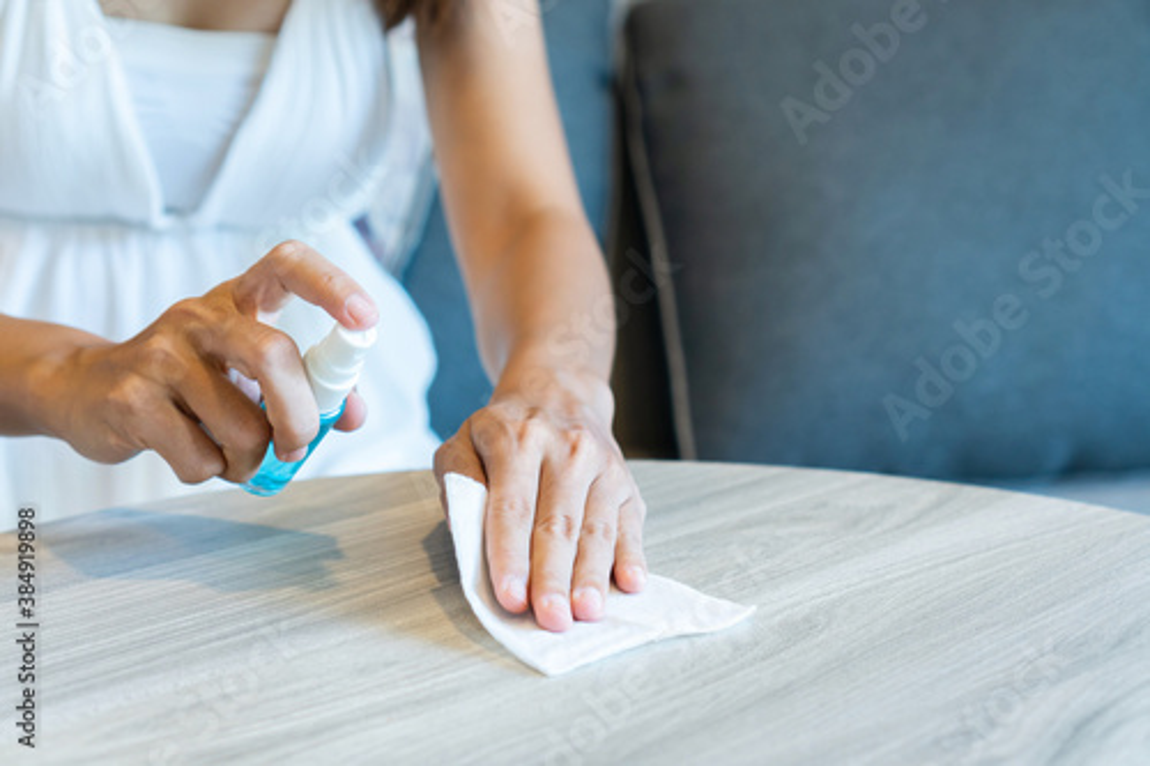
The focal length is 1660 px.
Prompt: Could a parallel gripper set to 6 cm close around the blue spray bottle at (330,399)? Yes or no?
Response: Yes.

Prompt: Judging from the image, how far is the blue spray bottle at (330,399) from the crumpled white wipe at (580,636)? (Unit: centimetres) Use a full sentence.
Response: Going straight from the blue spray bottle at (330,399) to the crumpled white wipe at (580,636) covers 20.9 cm.

Prompt: From end to end, how long is the blue spray bottle at (330,399)? (Unit: centimetres) Use a full sentence.
Response: The real-world length of the blue spray bottle at (330,399) comes to approximately 11.2 cm.

Prompt: What's the camera depth reading for the crumpled white wipe? (Unit: centimetres) Use a full sentence.
Response: The crumpled white wipe is at a depth of 94.5 cm.

